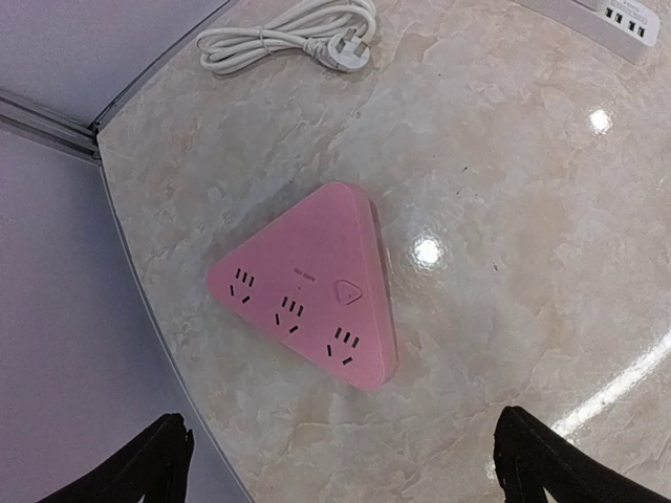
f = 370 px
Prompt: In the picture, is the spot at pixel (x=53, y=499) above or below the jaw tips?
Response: Below.

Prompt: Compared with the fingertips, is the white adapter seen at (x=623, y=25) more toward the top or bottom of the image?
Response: Top.

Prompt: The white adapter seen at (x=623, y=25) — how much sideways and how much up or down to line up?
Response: Right by 23 centimetres and up by 16 centimetres.

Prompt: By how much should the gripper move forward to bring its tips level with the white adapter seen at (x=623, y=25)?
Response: Approx. 19 centimetres.

